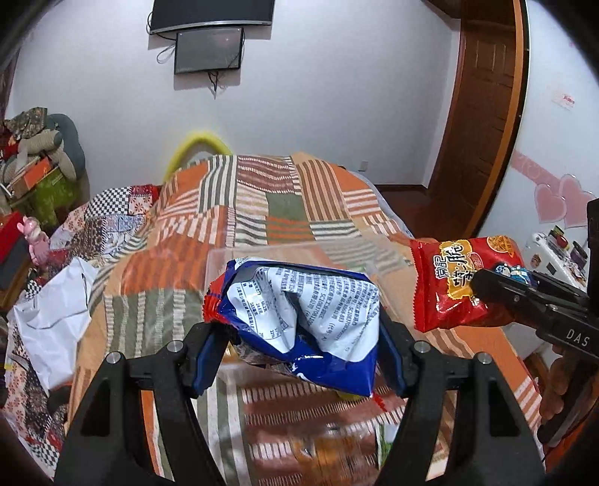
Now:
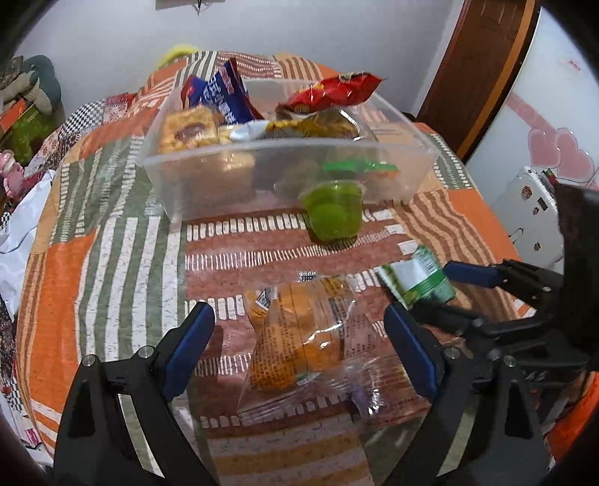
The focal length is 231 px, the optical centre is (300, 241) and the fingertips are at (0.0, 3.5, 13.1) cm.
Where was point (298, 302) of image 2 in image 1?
[327, 454]
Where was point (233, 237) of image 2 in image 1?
[279, 401]
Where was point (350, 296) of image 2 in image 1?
[359, 451]
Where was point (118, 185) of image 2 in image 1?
[169, 337]
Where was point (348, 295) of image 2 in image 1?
[358, 451]
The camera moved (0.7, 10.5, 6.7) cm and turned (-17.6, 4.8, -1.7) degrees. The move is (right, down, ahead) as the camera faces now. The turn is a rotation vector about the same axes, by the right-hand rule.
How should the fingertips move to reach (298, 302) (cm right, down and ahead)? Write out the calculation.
Same point in image 1: (327, 454)
Lens distortion: too large to triangulate
Depth: about 10.8 cm
Right of the camera = (x - centre x) * depth / focal length = (298 - 300) * 10.8 / 231 = -0.1 cm
Down from the camera = (y - centre y) * depth / focal length = (302 - 241) * 10.8 / 231 = 2.9 cm
From the fingertips = (right, down, depth) - fingertips = (-0.1, 2.9, 10.8) - (0.0, 3.5, 13.1) = (-0.1, -0.6, -2.3) cm
If I closed now, would that point be between the fingertips? maybe
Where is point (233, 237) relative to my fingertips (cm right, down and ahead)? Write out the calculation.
Same point in image 1: (279, 401)
Lens distortion: too large to triangulate
Depth: about 17.7 cm
Right of the camera: about -5.3 cm
Down from the camera: about -0.4 cm
From the fingertips = (right, down, depth) - fingertips = (-5.3, -0.4, 17.7) - (0.0, 3.5, 13.1) = (-5.3, -3.9, 4.6) cm
If I closed now, would that point be between the fingertips? no
